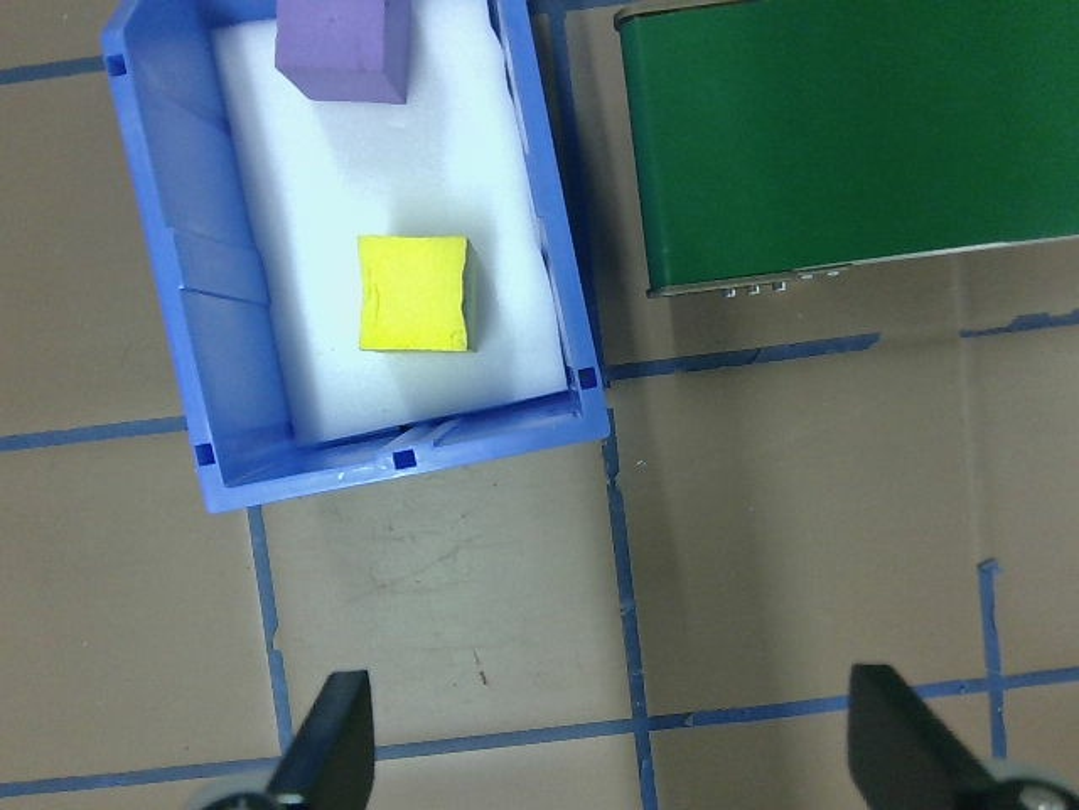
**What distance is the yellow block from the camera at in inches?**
17.3

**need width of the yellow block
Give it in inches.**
2.2

